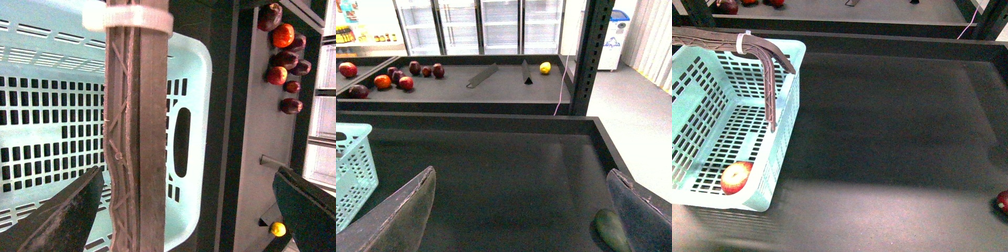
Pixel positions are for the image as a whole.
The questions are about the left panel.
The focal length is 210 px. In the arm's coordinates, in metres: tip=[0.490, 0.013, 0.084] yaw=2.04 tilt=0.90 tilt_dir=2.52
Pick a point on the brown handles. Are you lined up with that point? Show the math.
Brown handles: at (137, 136)
Going straight down, the gripper lands at: (14, 116)
Offset right in the picture ≈ -0.019 m, ignoring height (the point only appears right of the landing spot because of the viewpoint)
Offset up in the picture ≈ 0.018 m, ignoring height (the point only appears below the landing spot because of the viewpoint)
Picture right, in the arm's axes = (cos(yaw), sin(yaw)) = (cos(2.04), sin(2.04)) = (-0.452, 0.892)
Picture up, in the arm's axes = (-sin(yaw), cos(yaw)) = (-0.892, -0.452)
Move = offset right × picture right + offset up × picture up = -0.019 × (-0.452, 0.892) + 0.018 × (-0.892, -0.452) = (-0.007, -0.025) m
Goal = tip + move = (0.490, 0.013) + (-0.007, -0.025) = (0.483, -0.012) m
Length of the move = √((-0.007)² + (-0.025)²) = 0.026 m
Lined up (within 0.02 m)? 0.026 ≥ 0.02, so no
